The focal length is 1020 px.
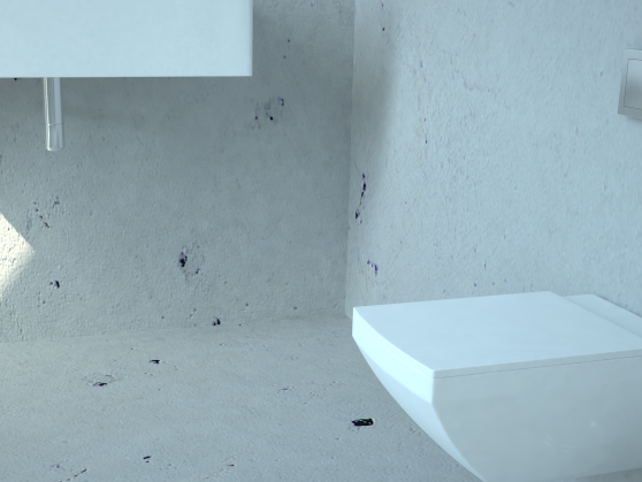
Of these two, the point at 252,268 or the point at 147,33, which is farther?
the point at 252,268

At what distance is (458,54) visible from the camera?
6.99 feet

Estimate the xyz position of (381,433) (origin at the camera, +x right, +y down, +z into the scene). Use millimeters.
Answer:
(123, 393, 2077)

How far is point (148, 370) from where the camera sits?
2381 mm

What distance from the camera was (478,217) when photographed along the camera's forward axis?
2086 millimetres

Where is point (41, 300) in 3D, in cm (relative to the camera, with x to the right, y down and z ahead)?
(-70, 15, 255)

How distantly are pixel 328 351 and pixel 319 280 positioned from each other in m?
0.30

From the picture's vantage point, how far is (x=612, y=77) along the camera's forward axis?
1.64m

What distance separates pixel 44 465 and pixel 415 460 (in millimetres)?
705

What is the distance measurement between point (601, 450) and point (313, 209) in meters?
1.40

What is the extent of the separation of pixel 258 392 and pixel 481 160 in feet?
2.34

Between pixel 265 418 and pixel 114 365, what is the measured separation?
47 centimetres

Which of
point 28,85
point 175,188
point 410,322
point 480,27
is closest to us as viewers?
point 410,322

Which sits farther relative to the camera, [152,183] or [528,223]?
[152,183]

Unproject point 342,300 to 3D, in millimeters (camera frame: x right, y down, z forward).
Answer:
(59, 167, 2834)

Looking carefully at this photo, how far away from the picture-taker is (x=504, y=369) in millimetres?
1350

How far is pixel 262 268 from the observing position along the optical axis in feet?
8.96

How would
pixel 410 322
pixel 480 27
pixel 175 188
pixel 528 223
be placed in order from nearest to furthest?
pixel 410 322 → pixel 528 223 → pixel 480 27 → pixel 175 188

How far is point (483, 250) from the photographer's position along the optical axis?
81.6 inches

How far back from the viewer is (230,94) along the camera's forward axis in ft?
8.51

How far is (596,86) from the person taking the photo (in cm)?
168

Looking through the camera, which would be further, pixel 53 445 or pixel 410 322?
pixel 53 445

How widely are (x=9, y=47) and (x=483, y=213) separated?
3.27 feet
